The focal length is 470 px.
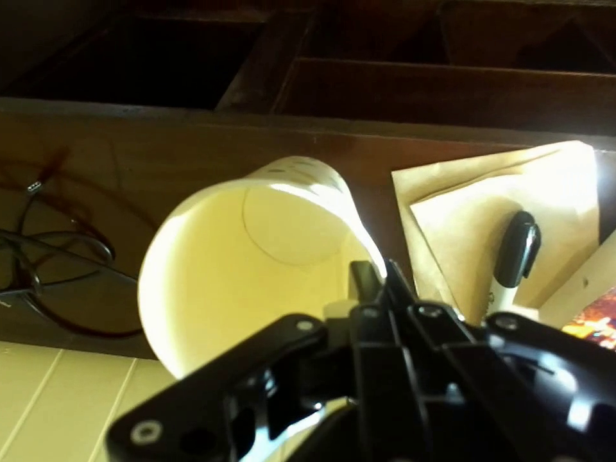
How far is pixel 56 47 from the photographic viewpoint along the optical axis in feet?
1.24

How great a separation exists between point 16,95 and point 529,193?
0.35 metres

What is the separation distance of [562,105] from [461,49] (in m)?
0.15

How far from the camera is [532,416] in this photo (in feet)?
0.27

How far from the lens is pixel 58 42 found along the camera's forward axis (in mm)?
380

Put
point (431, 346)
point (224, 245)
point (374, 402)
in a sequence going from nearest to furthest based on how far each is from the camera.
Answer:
point (374, 402) < point (431, 346) < point (224, 245)

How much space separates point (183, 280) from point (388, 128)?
14.9 centimetres

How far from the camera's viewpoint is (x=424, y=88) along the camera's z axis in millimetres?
372

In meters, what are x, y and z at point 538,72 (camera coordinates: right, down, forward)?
(0.170, -0.118, 0.356)

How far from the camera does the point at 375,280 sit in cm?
15.1

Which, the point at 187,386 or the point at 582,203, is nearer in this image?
the point at 187,386

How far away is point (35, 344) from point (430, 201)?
0.44m

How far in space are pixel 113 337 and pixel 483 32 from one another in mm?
473

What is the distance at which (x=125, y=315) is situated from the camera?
42.8cm

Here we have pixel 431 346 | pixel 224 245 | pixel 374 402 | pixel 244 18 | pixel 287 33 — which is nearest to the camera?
pixel 374 402

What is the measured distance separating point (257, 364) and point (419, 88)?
31.9 cm

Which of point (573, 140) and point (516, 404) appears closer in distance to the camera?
point (516, 404)

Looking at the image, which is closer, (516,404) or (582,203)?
(516,404)

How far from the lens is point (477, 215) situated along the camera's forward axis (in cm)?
28.9

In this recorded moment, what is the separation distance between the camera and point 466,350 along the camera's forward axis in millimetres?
104

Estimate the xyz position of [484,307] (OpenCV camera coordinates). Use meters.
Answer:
(0.124, 0.054, 0.338)

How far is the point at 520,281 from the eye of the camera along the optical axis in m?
0.30

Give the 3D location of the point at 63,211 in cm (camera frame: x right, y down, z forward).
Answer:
(-18.3, -1.5, 34.6)
